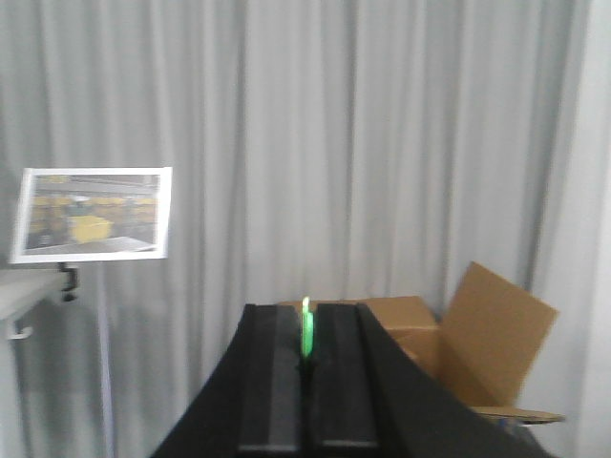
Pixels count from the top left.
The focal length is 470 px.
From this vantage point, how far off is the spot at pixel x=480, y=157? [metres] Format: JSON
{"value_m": 1.382}
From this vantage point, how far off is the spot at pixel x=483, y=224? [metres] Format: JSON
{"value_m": 1.416}
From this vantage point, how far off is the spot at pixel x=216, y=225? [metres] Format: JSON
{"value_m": 1.462}
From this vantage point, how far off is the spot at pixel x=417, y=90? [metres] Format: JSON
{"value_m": 1.388}
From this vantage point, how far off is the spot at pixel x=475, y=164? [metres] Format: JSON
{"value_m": 1.386}
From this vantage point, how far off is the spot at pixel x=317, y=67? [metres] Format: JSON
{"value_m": 1.396}
